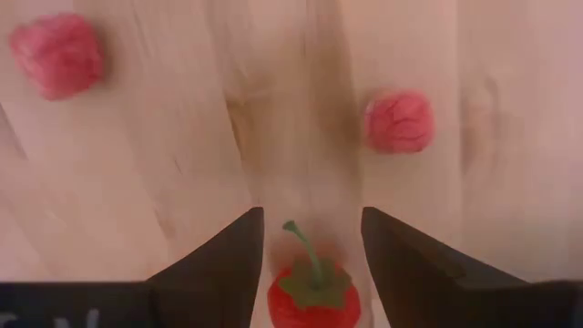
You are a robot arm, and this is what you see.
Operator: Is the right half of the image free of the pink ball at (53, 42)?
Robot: yes
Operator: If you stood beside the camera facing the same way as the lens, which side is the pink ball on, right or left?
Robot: left
